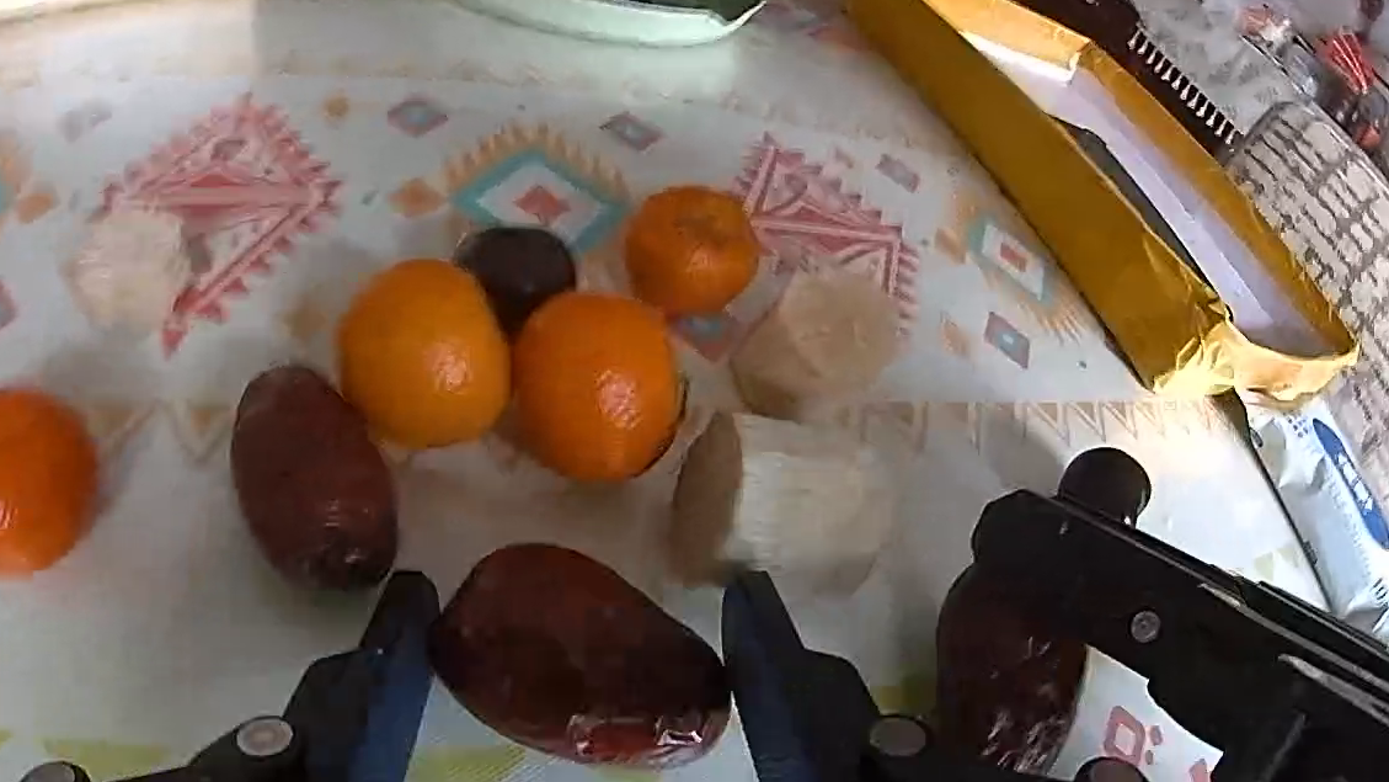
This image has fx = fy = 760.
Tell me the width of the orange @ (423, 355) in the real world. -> 3.0 centimetres.
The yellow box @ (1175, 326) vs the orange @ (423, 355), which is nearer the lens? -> The orange.
